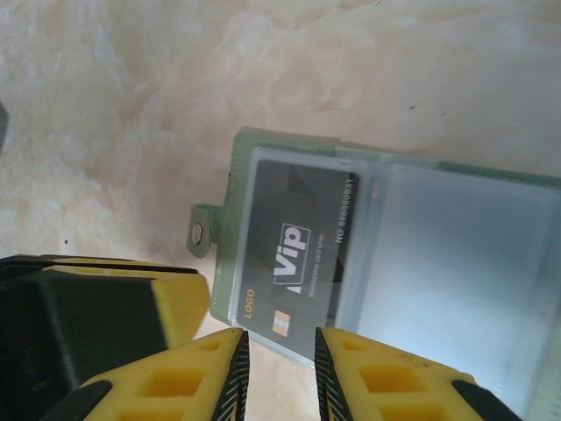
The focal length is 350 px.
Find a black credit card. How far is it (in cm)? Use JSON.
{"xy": [302, 203], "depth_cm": 16.4}
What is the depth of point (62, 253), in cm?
29.8
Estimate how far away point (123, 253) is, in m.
0.250
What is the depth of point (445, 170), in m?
0.133
